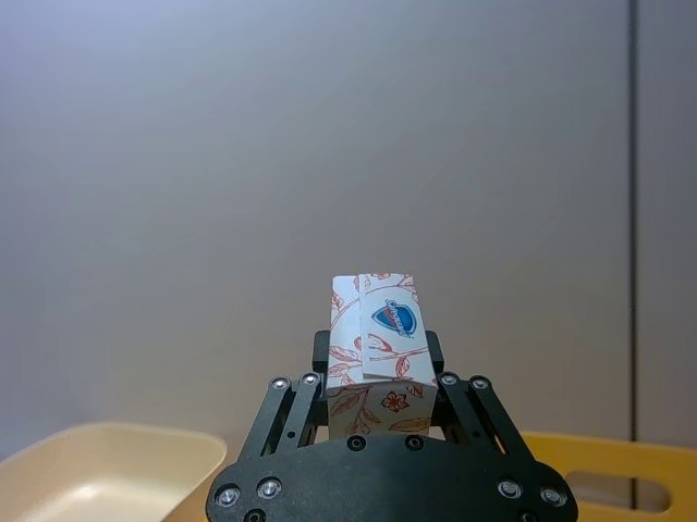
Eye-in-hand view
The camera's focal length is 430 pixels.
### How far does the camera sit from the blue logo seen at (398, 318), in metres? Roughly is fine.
0.16 metres

